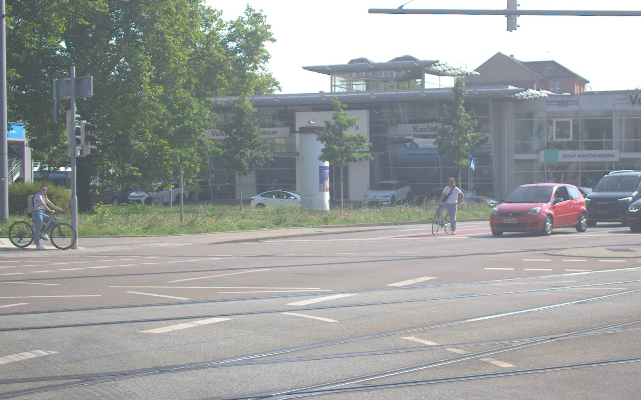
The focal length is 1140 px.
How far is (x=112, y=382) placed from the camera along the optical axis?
8.50m

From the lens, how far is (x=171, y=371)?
9.01 m

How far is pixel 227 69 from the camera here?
5362 cm

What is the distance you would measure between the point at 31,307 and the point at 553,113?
214 feet

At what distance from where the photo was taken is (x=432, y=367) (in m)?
9.26

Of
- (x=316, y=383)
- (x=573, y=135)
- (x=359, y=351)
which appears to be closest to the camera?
(x=316, y=383)

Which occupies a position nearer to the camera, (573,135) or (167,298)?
(167,298)

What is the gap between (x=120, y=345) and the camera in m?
10.3

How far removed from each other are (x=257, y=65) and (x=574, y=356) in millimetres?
46727

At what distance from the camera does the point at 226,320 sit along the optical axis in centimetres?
1236

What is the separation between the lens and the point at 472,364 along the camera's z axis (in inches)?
366

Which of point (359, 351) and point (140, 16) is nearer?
point (359, 351)

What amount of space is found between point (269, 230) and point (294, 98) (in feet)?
145

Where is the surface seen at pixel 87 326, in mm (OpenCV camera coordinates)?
(-2387, 1343, 11843)

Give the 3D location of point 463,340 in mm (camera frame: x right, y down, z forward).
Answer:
(1370, 1358, 10808)

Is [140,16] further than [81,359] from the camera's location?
Yes

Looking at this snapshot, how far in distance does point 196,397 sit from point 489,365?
278 cm

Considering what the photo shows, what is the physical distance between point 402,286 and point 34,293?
506cm

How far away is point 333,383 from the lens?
8441 mm

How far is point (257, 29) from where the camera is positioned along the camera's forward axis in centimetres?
5580

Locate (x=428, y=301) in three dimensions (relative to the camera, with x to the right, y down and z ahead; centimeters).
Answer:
(137, 130, 1415)

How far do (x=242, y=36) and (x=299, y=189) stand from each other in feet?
42.2

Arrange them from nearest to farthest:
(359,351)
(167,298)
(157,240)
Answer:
(359,351) → (167,298) → (157,240)
